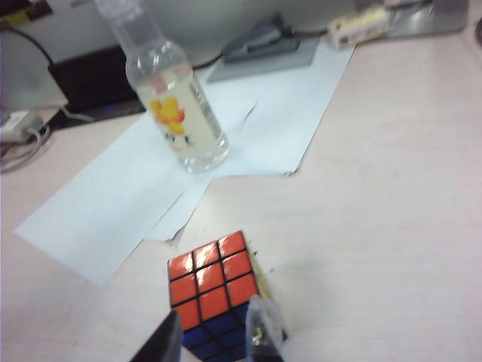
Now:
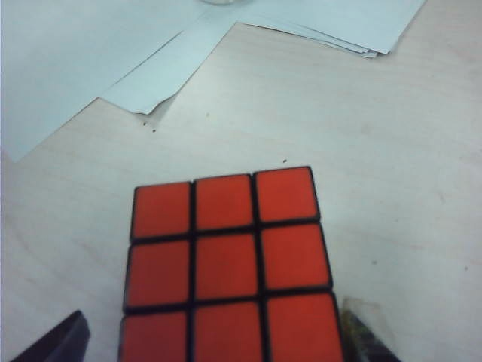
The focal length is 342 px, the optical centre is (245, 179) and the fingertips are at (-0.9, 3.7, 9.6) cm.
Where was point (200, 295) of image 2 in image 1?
[201, 290]
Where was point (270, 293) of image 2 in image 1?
[228, 281]
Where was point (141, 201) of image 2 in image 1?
[171, 265]
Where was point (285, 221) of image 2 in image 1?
[231, 254]
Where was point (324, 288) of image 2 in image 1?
[249, 272]
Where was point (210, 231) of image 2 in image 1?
[201, 267]
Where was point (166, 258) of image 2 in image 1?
[185, 282]
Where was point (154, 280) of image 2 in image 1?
[181, 292]
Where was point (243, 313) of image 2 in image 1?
[218, 291]
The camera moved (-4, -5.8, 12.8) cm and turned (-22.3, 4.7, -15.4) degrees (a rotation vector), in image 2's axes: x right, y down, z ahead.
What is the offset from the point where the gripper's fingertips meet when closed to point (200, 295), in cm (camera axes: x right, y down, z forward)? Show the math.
Same point in image 1: (201, 290)
Lens distortion: small
With the camera's turn undone = (201, 290) rotated by (22.3, -4.7, 15.4) degrees = (165, 136)
Disparity in y = 136 − 295 = -159 px
Pixels from centre = 136 − 179 = -43 px
Depth = (focal length × move down − pixels from centre × move ahead) ÷ disparity = (342 × (-5.8) − (-43) × 12.8) ÷ (-159) = (-1983.6 − (-550.4)) ÷ (-159) = -1433.2 ÷ (-159) = 9.0 cm
Right of the camera = (x − centre x) × depth ÷ focal length = (200 − 245) × 9.0 ÷ 342 = -1.2 cm
Down from the camera = (y − centre y) × depth ÷ focal length = (295 − 179) × 9.0 ÷ 342 = 3.1 cm
From the fingertips = (right, down, depth) − fingertips = (-1.2, 3.1, 9.0) − (-0.9, 3.7, 9.6) = (-0.3, -0.6, -0.6) cm
Between the fingers? yes
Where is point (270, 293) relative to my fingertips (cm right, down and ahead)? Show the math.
Same point in image 1: (228, 281)
Lens distortion: small
With the camera's turn undone = (228, 281) rotated by (22.3, -4.7, 15.4) degrees = (193, 135)
Disparity in y = 135 − 293 = -158 px
Pixels from centre = 135 − 179 = -44 px
Depth = (focal length × move down − pixels from centre × move ahead) ÷ disparity = (342 × (-5.8) − (-44) × 12.8) ÷ (-158) = (-1983.6 − (-563.2)) ÷ (-158) = -1420.4 ÷ (-158) = 9.0 cm
Right of the camera = (x − centre x) × depth ÷ focal length = (270 − 245) × 9.0 ÷ 342 = 0.7 cm
Down from the camera = (y − centre y) × depth ÷ focal length = (293 − 179) × 9.0 ÷ 342 = 3.0 cm
From the fingertips = (right, down, depth) − fingertips = (0.7, 3.0, 9.0) − (-0.9, 3.7, 9.6) = (1.6, -0.7, -0.6) cm
Between the fingers? yes
